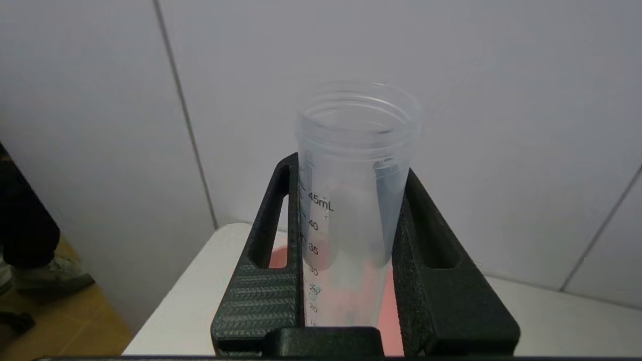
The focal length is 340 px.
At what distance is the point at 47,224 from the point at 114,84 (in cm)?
92.0

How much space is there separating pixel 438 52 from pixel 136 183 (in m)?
0.404

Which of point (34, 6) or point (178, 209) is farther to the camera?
point (178, 209)

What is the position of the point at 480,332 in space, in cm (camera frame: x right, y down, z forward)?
(3.0, 2.8, 6.4)

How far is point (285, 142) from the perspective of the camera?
33.7 centimetres

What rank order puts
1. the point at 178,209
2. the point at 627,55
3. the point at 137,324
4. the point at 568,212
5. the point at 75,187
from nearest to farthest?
1. the point at 627,55
2. the point at 568,212
3. the point at 178,209
4. the point at 75,187
5. the point at 137,324

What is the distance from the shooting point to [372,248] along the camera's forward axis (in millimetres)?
101

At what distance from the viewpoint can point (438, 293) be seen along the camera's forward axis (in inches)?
2.82

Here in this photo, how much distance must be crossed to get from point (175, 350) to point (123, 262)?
391mm

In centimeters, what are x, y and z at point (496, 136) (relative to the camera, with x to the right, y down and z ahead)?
(14.1, -3.5, 27.4)

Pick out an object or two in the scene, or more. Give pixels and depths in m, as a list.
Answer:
- tube (355, 198): 0.092 m

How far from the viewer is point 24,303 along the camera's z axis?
43.89 inches

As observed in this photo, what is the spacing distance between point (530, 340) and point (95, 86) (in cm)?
50.6

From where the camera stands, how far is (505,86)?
248 mm

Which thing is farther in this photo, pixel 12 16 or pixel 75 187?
pixel 75 187

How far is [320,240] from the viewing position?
10.1 cm

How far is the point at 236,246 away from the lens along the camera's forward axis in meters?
0.410

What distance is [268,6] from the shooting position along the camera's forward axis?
0.850 ft
